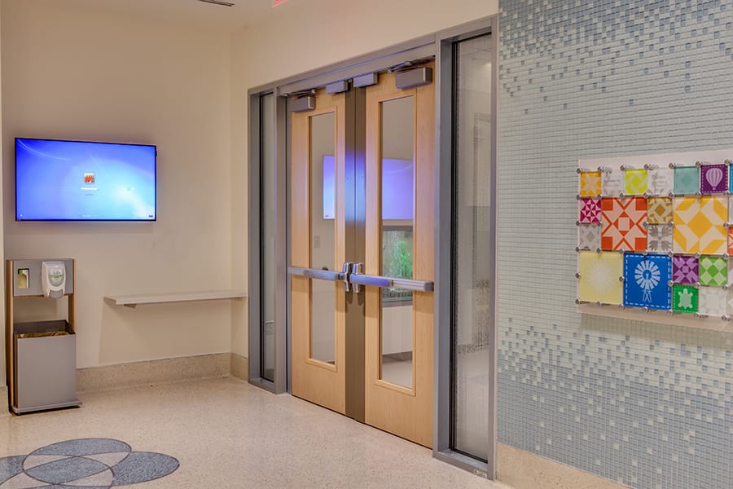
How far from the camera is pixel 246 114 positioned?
5.92 m

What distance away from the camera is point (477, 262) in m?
3.90

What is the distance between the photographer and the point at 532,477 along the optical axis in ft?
11.4

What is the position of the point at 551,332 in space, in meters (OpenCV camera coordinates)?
(0.88, 0.41, 3.35)

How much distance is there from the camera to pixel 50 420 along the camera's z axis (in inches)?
189

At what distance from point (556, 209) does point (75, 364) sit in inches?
144

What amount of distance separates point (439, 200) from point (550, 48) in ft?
3.44

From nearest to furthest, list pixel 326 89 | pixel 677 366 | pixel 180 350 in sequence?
pixel 677 366, pixel 326 89, pixel 180 350

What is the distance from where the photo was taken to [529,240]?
3.46 m

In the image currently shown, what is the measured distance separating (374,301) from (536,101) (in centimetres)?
180

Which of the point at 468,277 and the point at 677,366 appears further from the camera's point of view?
the point at 468,277

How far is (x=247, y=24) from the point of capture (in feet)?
19.0

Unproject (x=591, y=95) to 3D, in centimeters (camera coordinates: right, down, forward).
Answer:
(100, -66, 316)

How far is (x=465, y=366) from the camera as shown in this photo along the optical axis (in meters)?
4.00

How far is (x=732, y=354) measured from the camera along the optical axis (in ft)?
8.79

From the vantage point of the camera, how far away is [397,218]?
14.6 ft

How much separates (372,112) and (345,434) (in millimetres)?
2081

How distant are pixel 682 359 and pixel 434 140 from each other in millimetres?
1866

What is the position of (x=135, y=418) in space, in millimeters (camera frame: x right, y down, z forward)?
(-1578, 1188, 4848)

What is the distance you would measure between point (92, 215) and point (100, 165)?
0.39 m

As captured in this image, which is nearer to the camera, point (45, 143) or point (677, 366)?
point (677, 366)

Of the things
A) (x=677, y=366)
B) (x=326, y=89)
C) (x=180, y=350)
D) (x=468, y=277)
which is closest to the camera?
(x=677, y=366)

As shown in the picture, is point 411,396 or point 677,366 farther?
point 411,396
